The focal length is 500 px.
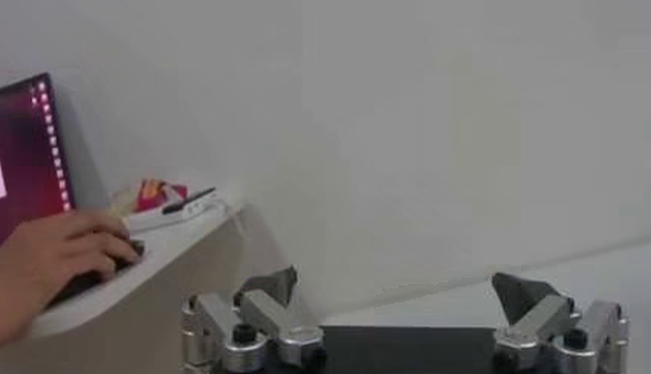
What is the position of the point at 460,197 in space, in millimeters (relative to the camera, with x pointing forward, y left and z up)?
(659, -181, -14)

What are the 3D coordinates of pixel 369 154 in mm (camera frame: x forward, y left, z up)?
(672, -60, 44)

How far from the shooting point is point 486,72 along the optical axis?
60.9cm

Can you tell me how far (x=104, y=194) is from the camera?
77.8 centimetres

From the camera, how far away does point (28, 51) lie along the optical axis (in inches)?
29.49

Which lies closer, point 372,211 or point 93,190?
point 372,211

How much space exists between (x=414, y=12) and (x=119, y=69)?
416mm

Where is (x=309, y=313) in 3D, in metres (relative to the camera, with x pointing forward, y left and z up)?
(0.756, 0.021, -0.185)

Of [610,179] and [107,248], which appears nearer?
[107,248]

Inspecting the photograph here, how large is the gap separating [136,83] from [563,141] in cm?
58.2

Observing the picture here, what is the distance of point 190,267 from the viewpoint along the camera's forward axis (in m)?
0.777

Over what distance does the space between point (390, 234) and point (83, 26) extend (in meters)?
0.515

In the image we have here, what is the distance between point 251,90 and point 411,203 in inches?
10.44

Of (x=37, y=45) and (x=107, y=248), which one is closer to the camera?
(x=107, y=248)

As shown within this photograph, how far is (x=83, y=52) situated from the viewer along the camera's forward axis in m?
0.729

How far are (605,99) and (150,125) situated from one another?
0.612 metres

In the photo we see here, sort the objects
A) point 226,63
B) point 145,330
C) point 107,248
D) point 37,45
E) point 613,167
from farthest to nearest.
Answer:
point 145,330 > point 37,45 > point 226,63 > point 613,167 > point 107,248

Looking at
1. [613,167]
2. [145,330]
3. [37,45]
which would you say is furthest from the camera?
[145,330]

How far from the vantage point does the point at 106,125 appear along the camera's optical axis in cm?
75.0

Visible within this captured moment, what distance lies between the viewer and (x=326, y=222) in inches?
28.03

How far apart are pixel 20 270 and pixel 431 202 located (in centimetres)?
45.8

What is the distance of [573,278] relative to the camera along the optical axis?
59.2cm

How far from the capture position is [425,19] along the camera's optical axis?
60.9 centimetres
